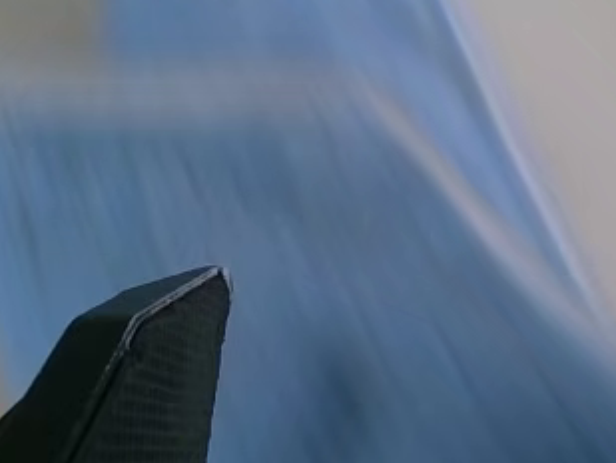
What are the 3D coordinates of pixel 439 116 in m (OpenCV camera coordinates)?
(0.039, -0.033, 0.227)

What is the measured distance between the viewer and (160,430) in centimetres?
8.1

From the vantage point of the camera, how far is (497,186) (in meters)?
0.21

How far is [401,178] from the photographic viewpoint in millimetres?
198

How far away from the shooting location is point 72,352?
2.98 inches

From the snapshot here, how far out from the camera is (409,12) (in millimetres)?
265

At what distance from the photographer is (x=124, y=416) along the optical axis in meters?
0.07

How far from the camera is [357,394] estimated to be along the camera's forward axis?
14.4 cm

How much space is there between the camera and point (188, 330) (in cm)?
9.2

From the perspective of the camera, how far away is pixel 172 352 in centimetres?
8.6
